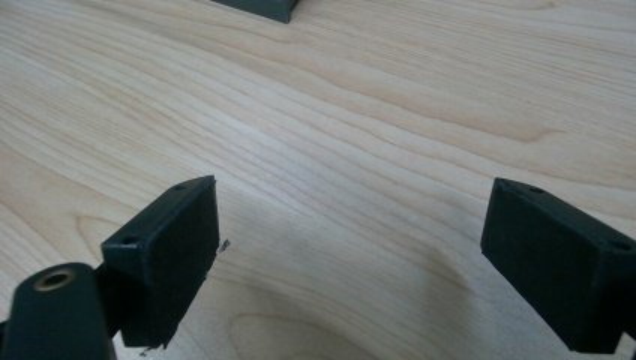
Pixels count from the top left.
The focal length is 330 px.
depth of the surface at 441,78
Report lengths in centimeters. approx. 15.8cm
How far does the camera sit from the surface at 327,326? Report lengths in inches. approx. 4.2in
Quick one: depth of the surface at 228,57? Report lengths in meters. approx. 0.173m
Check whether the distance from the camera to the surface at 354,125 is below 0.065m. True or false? false
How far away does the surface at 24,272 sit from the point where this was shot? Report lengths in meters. approx. 0.120m
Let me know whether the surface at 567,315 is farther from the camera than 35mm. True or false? true
